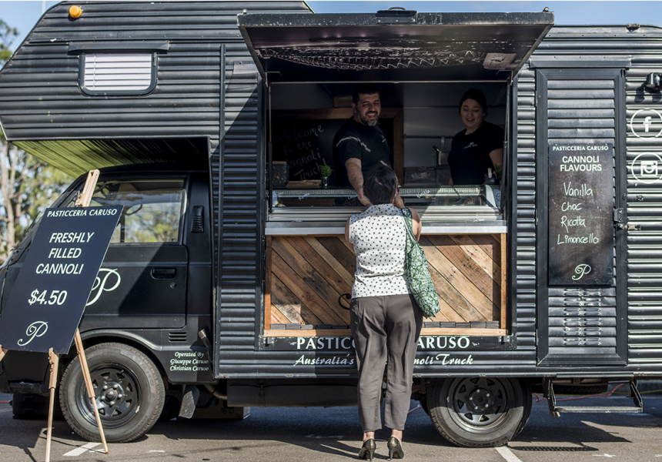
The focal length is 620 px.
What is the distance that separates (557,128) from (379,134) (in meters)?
1.50

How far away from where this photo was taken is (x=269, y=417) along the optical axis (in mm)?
6211

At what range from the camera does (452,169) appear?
218 inches

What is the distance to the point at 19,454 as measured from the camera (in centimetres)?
455

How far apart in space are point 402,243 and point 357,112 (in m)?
1.56

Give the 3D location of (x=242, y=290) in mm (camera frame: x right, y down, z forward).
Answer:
(-665, 446, 4652)

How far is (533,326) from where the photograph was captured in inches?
180

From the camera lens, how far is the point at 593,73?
15.3 feet

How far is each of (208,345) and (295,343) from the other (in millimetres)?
674

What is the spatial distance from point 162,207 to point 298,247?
1222mm

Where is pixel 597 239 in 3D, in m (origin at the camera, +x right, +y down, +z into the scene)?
(1.96, 0.07, 4.57)

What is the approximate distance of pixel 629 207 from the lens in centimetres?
460

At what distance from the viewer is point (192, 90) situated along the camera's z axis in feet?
15.7

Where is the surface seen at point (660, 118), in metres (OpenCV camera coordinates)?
(2.46, -0.83, 4.64)

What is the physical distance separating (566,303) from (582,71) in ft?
5.73

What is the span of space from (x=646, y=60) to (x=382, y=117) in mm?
2655

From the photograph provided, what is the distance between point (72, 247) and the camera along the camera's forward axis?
4.57 m

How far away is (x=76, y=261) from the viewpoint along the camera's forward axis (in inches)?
178
